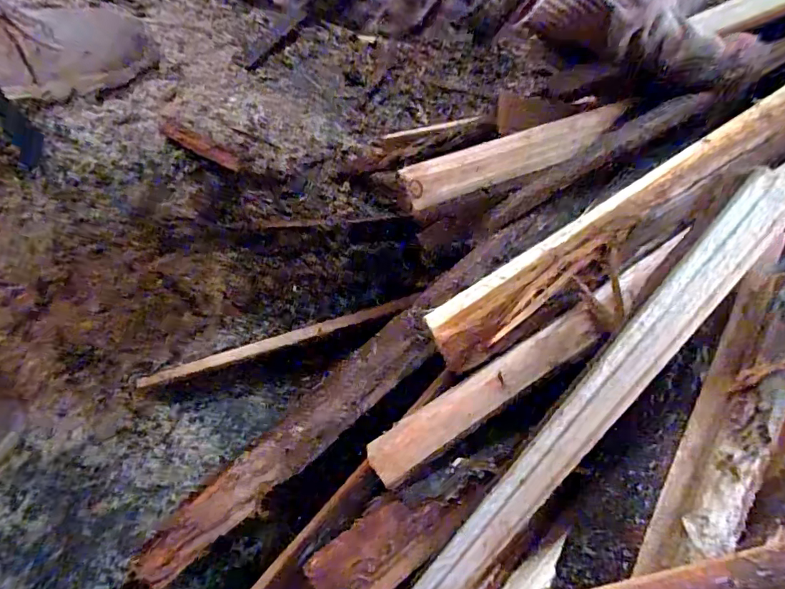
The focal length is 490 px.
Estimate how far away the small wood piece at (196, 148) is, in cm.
40.6
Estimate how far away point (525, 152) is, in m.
0.264
